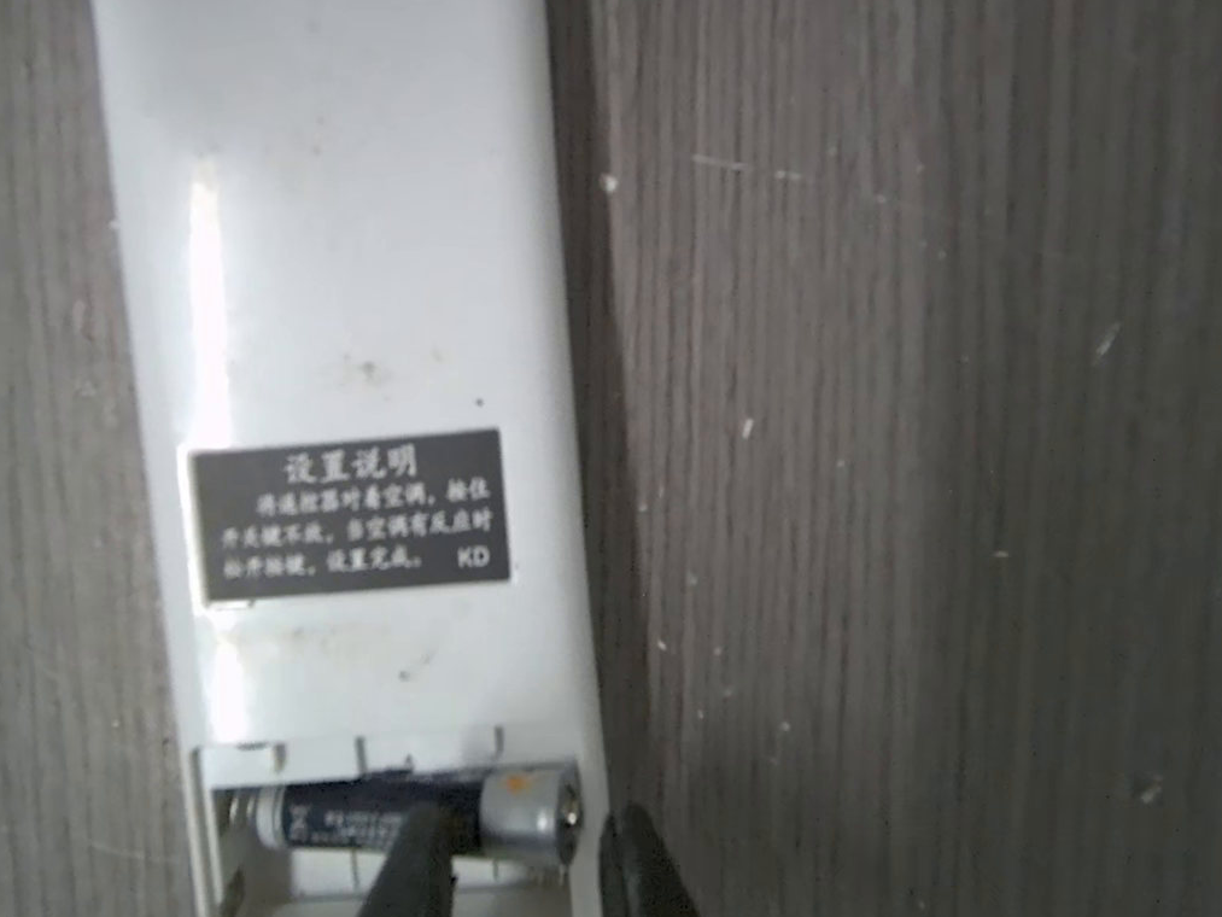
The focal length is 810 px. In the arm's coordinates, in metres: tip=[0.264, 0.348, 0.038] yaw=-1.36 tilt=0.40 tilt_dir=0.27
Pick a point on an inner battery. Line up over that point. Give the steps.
Inner battery: pixel (515, 809)
Going straight down, the gripper lands at: (527, 842)
Error right in the picture ≈ -0.002 m
Error up in the picture ≈ 0.002 m
Picture right, in the arm's axes = (cos(yaw), sin(yaw)) = (cos(-1.36), sin(-1.36)) = (0.209, -0.978)
Picture up, in the arm's axes = (-sin(yaw), cos(yaw)) = (0.978, 0.209)
Move = error right × picture right + error up × picture up = -0.002 × (0.209, -0.978) + 0.002 × (0.978, 0.209) = (0.002, 0.002) m
Target = tip + move = (0.264, 0.348) + (0.002, 0.002) = (0.266, 0.350) m
Distance to move = √(0.002² + 0.002²) = 0.003 m
Lined up before the move (within 0.02 m)? 0.003 < 0.02, so yes
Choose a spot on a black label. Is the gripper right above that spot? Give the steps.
Black label: pixel (362, 512)
Going straight down, the gripper lands at: (527, 842)
Error right in the picture ≈ -0.020 m
Error up in the picture ≈ 0.036 m
Picture right, in the arm's axes = (cos(yaw), sin(yaw)) = (cos(-1.36), sin(-1.36)) = (0.209, -0.978)
Picture up, in the arm's axes = (-sin(yaw), cos(yaw)) = (0.978, 0.209)
Move = error right × picture right + error up × picture up = -0.020 × (0.209, -0.978) + 0.036 × (0.978, 0.209) = (0.031, 0.027) m
Target = tip + move = (0.264, 0.348) + (0.031, 0.027) = (0.295, 0.375) m
Distance to move = √(0.031² + 0.027²) = 0.041 m
Lined up (within 0.02 m)? 0.041 ≥ 0.02, so no
